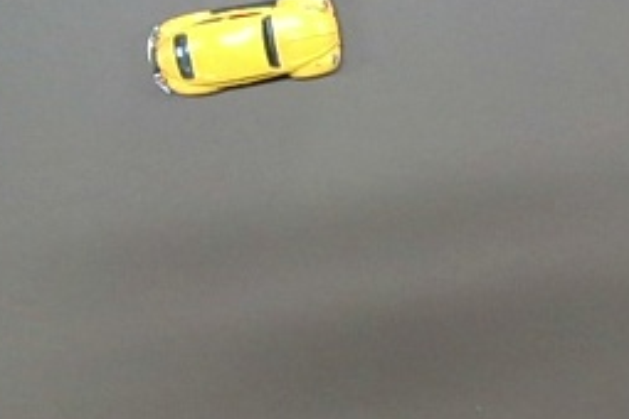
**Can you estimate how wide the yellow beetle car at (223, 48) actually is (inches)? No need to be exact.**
2 inches

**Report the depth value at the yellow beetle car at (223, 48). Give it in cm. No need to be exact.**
54 centimetres

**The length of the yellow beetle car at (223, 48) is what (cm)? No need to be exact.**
11 centimetres

